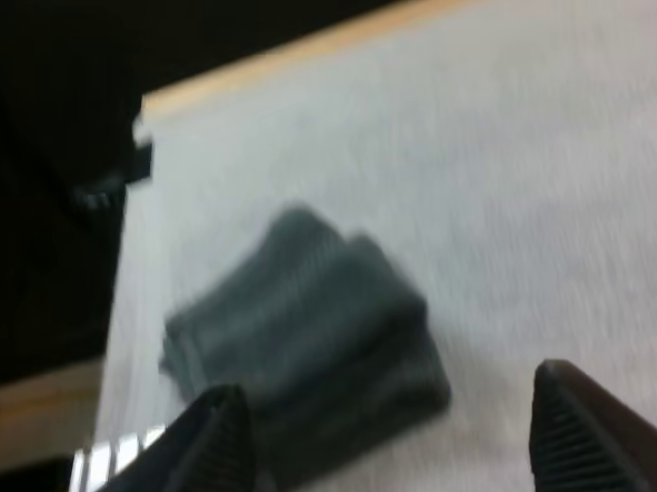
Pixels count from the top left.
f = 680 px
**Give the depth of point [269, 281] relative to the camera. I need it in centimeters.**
41.6 cm

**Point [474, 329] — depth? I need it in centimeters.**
42.1 cm

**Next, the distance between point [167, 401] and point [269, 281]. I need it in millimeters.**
116 mm

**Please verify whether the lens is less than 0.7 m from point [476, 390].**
Yes

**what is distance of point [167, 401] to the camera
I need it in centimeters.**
45.6 cm

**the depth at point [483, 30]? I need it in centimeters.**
64.8 cm

